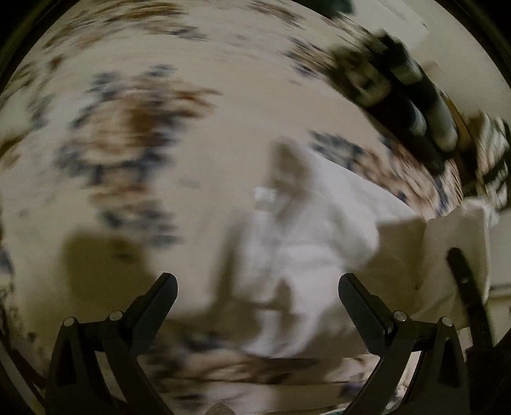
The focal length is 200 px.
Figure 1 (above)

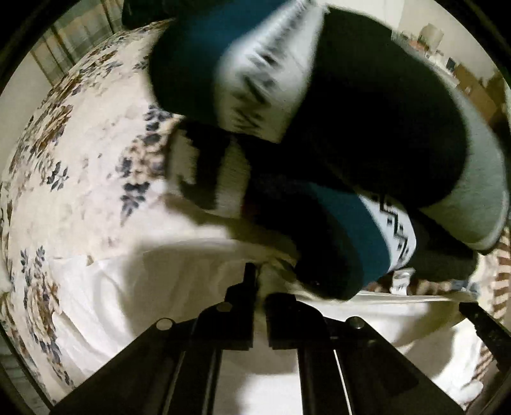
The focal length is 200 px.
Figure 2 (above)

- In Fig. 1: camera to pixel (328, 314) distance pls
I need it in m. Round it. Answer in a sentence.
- The z-distance from the camera to pixel (328, 314) is 0.17 m.
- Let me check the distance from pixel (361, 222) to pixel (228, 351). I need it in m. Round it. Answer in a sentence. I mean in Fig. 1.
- A straight line from pixel (361, 222) to pixel (228, 351) would be 0.19 m long.
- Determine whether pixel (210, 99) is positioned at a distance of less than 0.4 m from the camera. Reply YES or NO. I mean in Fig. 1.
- YES.
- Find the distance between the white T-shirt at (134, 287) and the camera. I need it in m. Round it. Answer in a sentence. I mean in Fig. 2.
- The camera depth at the white T-shirt at (134, 287) is 0.15 m.
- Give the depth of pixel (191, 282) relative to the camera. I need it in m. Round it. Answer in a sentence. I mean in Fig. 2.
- The picture puts pixel (191, 282) at a depth of 0.15 m.
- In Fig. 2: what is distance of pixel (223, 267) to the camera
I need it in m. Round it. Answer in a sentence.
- The camera is separated from pixel (223, 267) by 0.15 m.
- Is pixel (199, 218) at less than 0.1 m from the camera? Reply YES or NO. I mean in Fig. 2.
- NO.
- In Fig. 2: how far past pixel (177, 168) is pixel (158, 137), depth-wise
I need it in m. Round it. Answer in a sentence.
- Depth-wise, pixel (158, 137) exceeds pixel (177, 168) by 0.08 m.
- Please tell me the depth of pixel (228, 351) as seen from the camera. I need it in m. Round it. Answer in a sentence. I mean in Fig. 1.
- The picture puts pixel (228, 351) at a depth of 0.14 m.
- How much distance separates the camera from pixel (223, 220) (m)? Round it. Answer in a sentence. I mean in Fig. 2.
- Along the camera's viewing axis, pixel (223, 220) is 0.17 m out.
